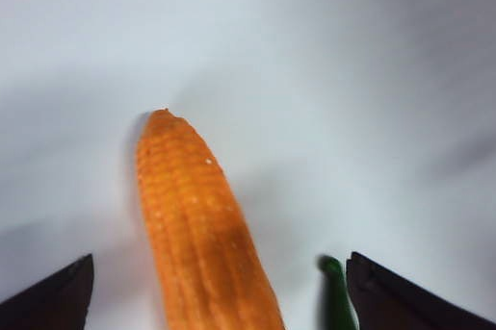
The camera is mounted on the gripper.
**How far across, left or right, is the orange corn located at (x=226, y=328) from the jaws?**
Right by 0.2 cm

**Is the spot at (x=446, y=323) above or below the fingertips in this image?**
Below

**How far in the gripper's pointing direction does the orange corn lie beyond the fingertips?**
2.7 cm

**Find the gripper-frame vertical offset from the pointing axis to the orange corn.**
Down by 4.4 cm

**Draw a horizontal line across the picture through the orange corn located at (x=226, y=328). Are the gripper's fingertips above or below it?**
Above

